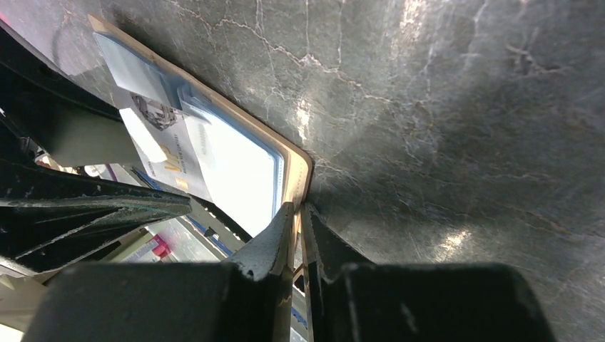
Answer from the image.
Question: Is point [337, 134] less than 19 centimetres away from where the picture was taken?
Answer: yes

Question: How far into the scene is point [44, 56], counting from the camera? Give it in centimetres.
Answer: 37.6 centimetres

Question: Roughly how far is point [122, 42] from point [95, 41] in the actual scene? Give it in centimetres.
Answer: 8.1 centimetres

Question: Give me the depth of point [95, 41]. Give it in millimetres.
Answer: 219 millimetres

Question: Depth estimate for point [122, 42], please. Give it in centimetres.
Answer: 16.3 centimetres

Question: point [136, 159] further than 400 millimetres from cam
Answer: no

